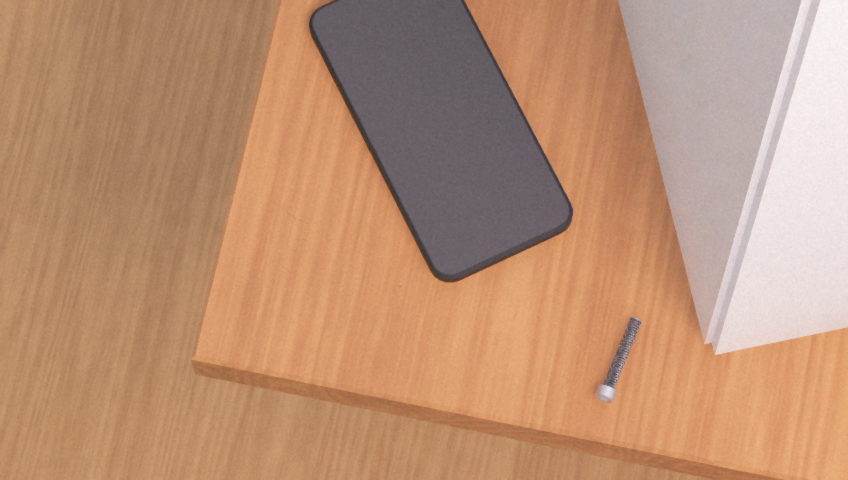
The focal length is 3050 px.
**Question:** i need the depth for the point at [776, 443]
Answer in feet.
**Answer:** 4.6

**Question:** Estimate how far from the lens the bolt seen at [618, 362] is. Answer in feet.
**Answer:** 4.6

**Question:** Depth reading at the phone seen at [442, 130], in feet?
**Answer:** 4.7

